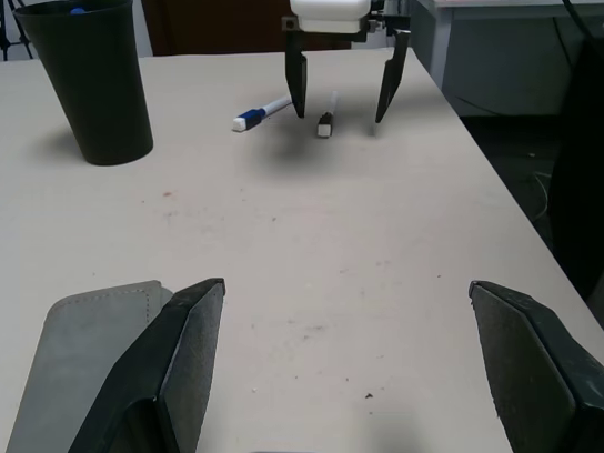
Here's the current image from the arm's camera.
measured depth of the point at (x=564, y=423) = 2.8 in.
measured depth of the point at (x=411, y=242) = 10.3 in.
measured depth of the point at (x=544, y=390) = 3.1 in.
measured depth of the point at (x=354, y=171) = 13.4 in.
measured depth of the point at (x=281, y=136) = 15.9 in.
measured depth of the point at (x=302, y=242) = 10.6 in.
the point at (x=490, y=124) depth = 73.5 in.
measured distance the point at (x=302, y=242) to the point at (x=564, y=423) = 8.0 in.
